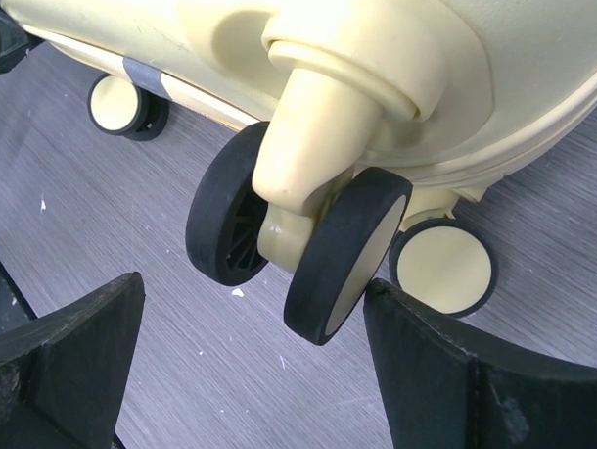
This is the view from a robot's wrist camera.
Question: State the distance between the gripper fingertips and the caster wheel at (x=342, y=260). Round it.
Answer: About 5 centimetres.

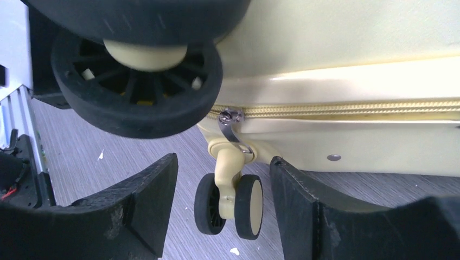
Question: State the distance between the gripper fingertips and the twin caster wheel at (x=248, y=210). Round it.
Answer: About 5 centimetres.

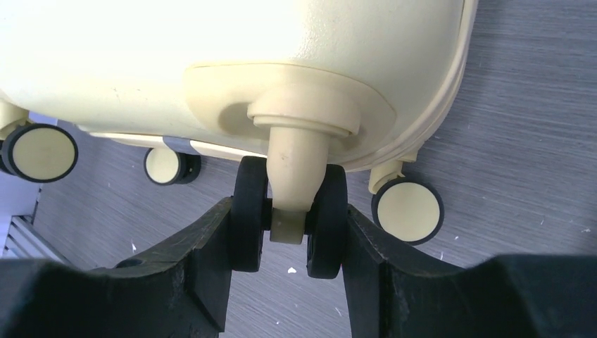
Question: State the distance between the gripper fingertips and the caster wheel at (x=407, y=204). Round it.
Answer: About 14 centimetres.

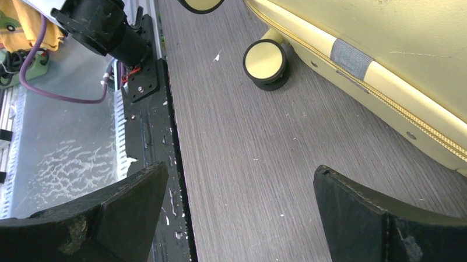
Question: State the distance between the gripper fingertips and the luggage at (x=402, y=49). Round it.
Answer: About 12 centimetres.

